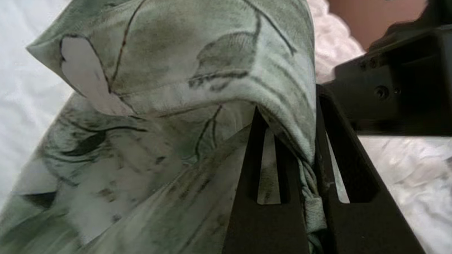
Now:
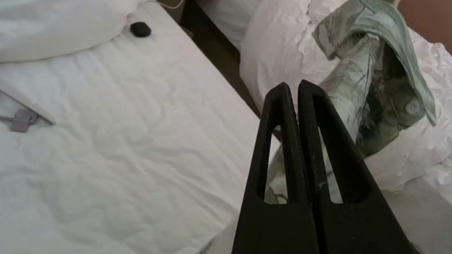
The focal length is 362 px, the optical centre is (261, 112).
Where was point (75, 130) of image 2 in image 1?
out of view
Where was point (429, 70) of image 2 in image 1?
hidden
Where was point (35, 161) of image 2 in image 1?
out of view
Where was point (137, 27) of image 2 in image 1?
out of view
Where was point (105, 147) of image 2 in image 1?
out of view
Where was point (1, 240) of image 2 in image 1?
out of view
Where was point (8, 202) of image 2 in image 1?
out of view
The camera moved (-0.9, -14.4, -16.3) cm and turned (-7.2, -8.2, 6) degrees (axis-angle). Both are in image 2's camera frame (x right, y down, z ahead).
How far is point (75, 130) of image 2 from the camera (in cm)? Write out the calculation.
Same point in image 1: out of view, so can't triangulate
Depth ~ 77.4 cm
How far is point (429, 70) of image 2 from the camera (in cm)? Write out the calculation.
Same point in image 1: hidden, so can't triangulate
Depth ~ 144.9 cm
